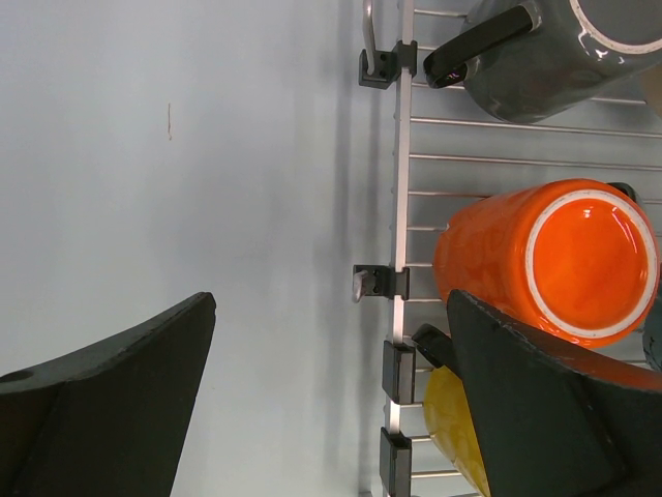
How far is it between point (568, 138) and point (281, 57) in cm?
23.2

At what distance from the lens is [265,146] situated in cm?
28.9

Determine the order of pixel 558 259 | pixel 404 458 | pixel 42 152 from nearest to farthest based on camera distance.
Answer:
pixel 558 259 < pixel 404 458 < pixel 42 152

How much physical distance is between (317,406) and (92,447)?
0.791 feet

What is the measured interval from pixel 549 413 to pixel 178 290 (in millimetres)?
255

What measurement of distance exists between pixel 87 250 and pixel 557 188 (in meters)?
0.29

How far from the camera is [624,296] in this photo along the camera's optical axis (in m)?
0.19

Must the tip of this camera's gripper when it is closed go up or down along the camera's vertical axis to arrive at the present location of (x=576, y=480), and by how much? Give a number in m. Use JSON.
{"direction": "down", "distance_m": 0.025}

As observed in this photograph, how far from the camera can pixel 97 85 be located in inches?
10.70

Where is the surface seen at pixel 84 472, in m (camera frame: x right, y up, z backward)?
(-0.046, -0.041, -0.074)

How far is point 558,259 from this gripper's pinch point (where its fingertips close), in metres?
0.12

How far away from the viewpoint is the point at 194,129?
0.924 feet

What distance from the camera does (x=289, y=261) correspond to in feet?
0.96

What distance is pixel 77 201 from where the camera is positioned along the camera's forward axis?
27.2 centimetres

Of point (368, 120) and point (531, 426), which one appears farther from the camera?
point (368, 120)

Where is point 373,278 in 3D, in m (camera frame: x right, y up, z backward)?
(0.024, -0.016, -0.246)

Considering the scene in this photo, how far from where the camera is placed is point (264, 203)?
290 millimetres

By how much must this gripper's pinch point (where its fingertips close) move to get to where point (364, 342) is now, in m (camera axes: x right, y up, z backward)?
(0.024, -0.050, -0.154)

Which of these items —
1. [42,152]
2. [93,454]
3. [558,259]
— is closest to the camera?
[93,454]

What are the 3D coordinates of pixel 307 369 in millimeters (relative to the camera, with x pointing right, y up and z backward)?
(-20, -87, -298)

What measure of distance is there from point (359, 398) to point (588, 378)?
25.3 cm

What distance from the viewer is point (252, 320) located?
11.48 inches

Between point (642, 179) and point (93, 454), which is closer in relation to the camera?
point (93, 454)

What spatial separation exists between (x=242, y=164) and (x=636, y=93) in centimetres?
31.7

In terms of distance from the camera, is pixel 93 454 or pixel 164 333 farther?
pixel 164 333

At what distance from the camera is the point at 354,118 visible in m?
0.30

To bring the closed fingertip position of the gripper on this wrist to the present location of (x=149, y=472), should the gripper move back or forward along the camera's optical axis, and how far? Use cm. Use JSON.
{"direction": "back", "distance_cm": 5.2}
